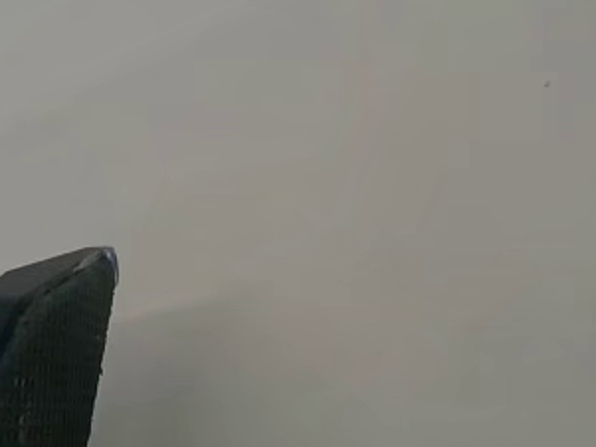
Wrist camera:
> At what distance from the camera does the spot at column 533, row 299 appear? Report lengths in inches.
around 4.3 inches
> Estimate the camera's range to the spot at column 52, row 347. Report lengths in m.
around 0.080 meters
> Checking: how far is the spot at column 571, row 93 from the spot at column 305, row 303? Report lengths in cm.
around 6.4 centimeters
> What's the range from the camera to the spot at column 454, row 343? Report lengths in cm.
around 10.7 centimeters
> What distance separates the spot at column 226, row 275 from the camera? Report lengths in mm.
around 119 millimeters
